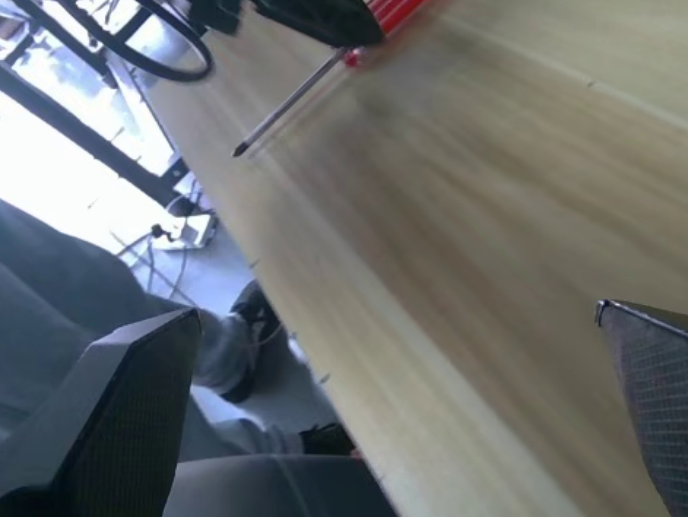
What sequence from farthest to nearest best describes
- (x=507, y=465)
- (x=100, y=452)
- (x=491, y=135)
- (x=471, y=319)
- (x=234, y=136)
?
(x=234, y=136) → (x=491, y=135) → (x=471, y=319) → (x=507, y=465) → (x=100, y=452)

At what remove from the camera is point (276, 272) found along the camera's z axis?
1.023 ft

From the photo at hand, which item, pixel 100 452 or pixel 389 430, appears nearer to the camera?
pixel 100 452

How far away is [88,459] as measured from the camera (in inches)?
2.46

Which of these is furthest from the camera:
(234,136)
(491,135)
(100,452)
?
(234,136)

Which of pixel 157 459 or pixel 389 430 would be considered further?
pixel 389 430

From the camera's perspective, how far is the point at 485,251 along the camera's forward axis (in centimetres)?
24.7

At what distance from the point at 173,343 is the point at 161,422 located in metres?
0.01

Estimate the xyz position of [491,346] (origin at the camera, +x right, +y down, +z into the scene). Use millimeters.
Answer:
(58, 35, 224)

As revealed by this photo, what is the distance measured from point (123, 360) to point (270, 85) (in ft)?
1.23

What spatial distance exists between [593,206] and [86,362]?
20.9cm

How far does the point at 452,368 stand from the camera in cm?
22.8

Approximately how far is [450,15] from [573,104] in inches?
4.81

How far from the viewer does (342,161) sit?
333 millimetres

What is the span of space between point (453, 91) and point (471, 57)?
0.082ft

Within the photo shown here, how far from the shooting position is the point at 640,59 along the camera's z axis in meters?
0.26

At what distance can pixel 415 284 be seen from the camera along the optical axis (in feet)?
0.85

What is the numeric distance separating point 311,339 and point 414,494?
0.298 feet

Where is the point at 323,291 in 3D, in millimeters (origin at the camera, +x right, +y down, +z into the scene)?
(-10, 17, 286)

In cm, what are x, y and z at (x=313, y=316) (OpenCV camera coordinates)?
(-1.5, 2.9, 28.1)

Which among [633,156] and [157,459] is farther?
[633,156]

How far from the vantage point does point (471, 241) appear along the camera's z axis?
254mm

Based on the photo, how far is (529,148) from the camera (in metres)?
0.26
